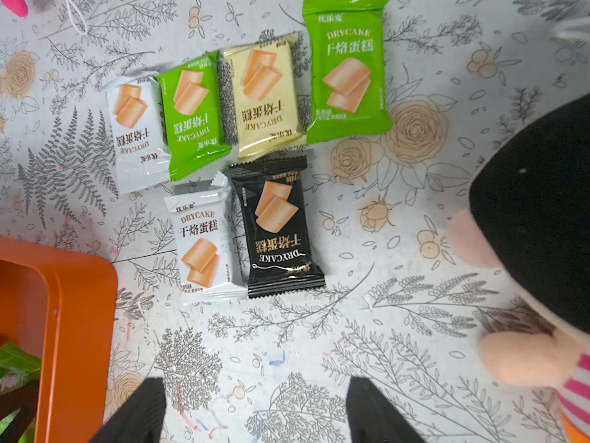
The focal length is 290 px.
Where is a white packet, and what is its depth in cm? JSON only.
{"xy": [207, 250], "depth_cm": 20.8}
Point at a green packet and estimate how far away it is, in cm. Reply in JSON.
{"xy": [349, 111], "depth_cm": 17.8}
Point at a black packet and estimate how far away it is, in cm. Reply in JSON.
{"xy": [283, 269], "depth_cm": 19.2}
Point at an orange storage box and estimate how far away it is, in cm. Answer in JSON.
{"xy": [28, 294], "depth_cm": 27.4}
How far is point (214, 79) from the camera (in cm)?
21.2
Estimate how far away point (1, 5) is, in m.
0.30
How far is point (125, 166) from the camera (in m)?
0.23
